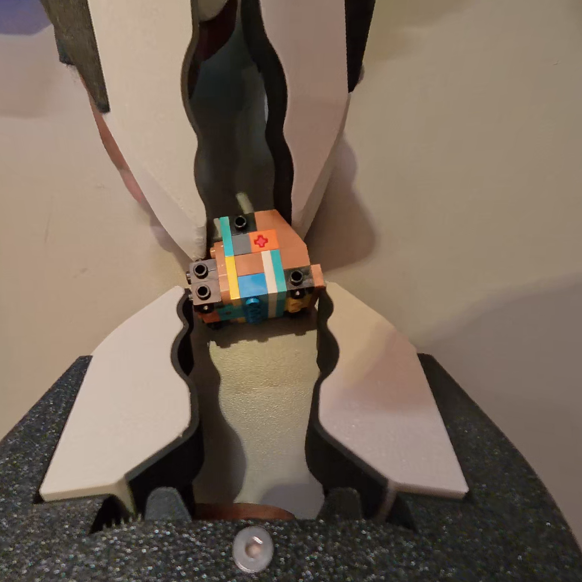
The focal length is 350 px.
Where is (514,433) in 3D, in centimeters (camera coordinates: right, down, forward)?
(8.5, 5.6, 14.0)

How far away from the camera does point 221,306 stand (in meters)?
0.119

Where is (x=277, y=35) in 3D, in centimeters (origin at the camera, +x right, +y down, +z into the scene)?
(-0.5, -7.4, 10.7)

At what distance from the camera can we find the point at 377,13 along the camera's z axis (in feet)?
0.697

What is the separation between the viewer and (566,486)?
135mm

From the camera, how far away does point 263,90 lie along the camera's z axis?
0.190 meters

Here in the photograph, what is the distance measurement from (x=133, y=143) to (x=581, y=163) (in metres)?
0.201

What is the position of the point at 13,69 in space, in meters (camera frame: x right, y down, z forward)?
(-0.157, -0.124, 0.188)

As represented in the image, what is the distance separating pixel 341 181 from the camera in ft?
0.573

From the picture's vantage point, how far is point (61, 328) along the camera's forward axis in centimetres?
14.2

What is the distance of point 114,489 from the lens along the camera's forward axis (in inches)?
2.21

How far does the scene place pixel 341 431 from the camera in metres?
0.071

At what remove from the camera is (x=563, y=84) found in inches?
7.89

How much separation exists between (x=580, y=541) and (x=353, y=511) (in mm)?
129

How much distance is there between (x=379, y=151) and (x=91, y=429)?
173 millimetres

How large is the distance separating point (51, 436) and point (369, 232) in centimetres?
14.4
